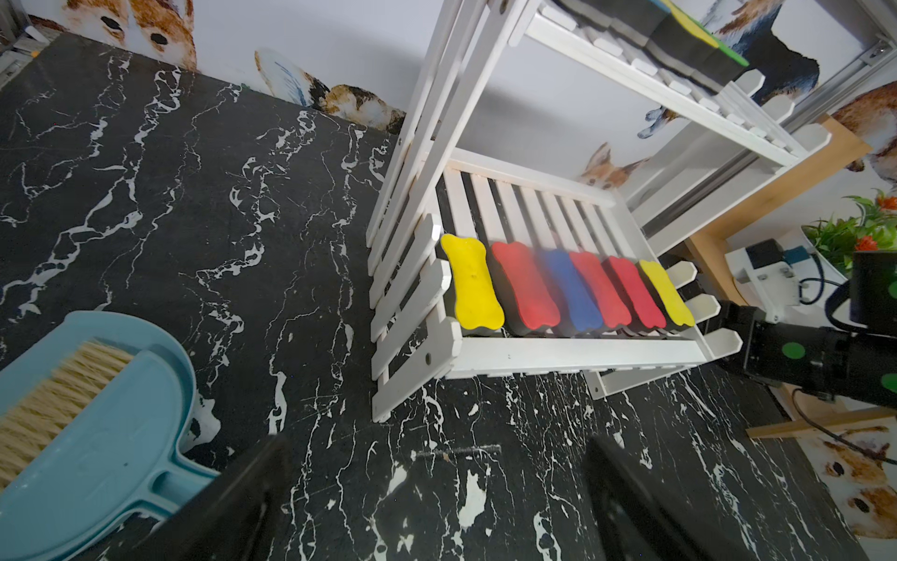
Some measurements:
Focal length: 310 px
Up or down in image to aim the gripper at the dustpan @ <110, 470>: down
the dustpan @ <110, 470> distance along gripper axis: 2.4 inches
side shift to align with the dustpan @ <110, 470>: left by 8.1 inches
